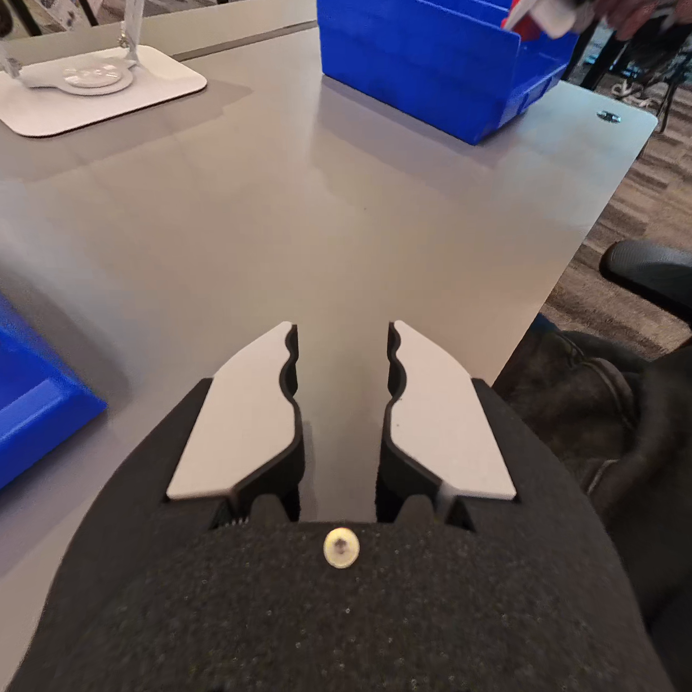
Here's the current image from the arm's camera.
The actual distance between point (622, 320) and point (163, 227) is close to 1.600 m.
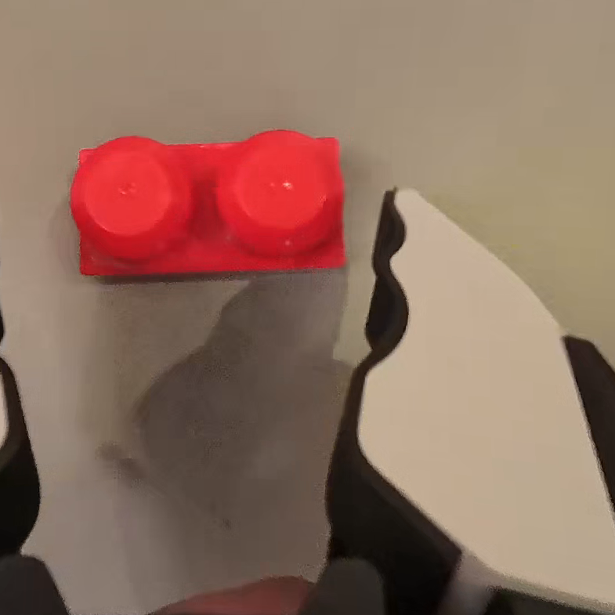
The actual distance between point (519, 259) and point (114, 417) is close to 0.113 m.
